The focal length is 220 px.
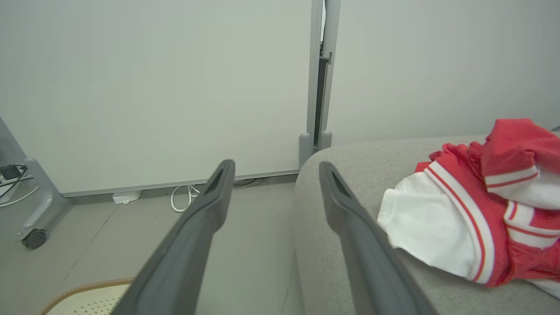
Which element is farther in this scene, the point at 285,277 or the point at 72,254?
the point at 72,254

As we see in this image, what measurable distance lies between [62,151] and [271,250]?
0.768 m

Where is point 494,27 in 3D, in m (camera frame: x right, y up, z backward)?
(0.667, 0.399, -0.612)

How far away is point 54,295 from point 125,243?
8.19 inches

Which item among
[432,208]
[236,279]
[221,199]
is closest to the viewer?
[221,199]

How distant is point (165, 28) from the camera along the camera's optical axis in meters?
0.544

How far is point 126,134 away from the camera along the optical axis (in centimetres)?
68.5

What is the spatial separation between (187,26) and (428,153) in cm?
64.2

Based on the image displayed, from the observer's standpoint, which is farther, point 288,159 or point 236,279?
point 288,159

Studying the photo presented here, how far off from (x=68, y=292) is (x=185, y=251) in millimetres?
566

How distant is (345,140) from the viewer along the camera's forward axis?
2.655ft

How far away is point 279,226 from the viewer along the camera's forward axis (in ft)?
2.382

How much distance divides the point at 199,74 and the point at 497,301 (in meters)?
0.722

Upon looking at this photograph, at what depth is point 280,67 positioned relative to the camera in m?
0.636

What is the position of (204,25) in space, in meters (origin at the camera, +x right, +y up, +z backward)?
(-0.194, 0.345, -0.554)

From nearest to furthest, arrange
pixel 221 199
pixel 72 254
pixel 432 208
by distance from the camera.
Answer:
1. pixel 221 199
2. pixel 432 208
3. pixel 72 254

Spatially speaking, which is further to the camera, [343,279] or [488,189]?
[343,279]

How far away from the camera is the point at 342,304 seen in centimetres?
23.9

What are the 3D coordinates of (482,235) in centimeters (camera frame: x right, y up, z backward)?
(19.4, -7.6, -19.3)

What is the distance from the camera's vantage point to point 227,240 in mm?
684

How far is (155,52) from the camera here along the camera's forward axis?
0.572m

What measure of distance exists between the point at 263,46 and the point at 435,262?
1.991 ft

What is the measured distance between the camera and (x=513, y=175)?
18.7 centimetres
